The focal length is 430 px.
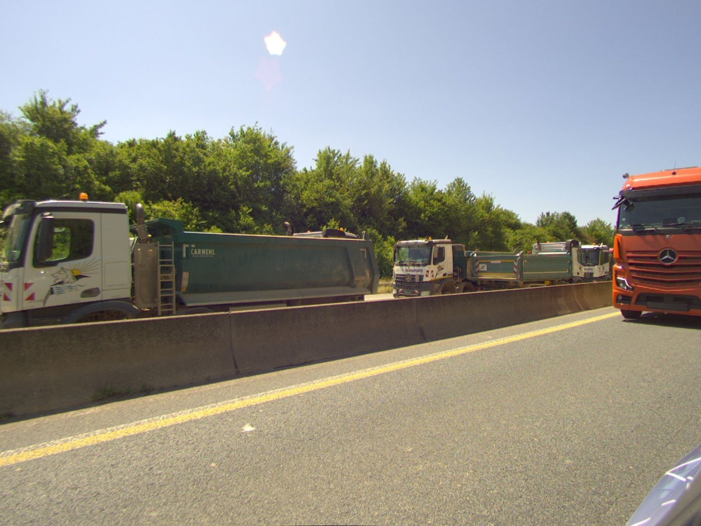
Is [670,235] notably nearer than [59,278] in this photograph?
No

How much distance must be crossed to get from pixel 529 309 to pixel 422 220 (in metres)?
40.5

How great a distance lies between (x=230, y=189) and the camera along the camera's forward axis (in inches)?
1325

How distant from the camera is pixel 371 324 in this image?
770 cm

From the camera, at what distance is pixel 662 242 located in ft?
35.4

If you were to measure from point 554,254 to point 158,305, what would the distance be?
22069mm

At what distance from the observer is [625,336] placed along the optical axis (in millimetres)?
8840

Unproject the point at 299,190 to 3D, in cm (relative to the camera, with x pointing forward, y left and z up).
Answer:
(3974, 472, 647)

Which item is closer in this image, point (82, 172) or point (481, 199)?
point (82, 172)

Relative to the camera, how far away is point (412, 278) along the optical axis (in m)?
20.3

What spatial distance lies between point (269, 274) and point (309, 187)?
3044cm

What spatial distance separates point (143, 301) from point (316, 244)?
4337 millimetres

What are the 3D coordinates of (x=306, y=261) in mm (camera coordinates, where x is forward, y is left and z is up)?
(10841, 1105, 23)

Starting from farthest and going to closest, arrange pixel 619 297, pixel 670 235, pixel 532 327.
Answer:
pixel 619 297 → pixel 670 235 → pixel 532 327

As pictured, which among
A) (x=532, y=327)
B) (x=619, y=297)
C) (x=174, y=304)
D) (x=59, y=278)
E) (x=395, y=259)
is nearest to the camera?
(x=59, y=278)

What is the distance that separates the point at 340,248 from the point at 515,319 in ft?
15.5

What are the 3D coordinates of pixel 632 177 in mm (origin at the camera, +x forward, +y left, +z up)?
(11603, -7299, 2132)

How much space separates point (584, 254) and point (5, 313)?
26.4 meters

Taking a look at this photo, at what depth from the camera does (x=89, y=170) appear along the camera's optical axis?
1188 inches

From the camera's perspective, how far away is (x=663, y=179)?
36.1 ft

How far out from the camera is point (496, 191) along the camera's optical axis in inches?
2510

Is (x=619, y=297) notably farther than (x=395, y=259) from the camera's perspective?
No

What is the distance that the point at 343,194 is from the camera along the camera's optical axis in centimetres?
4115
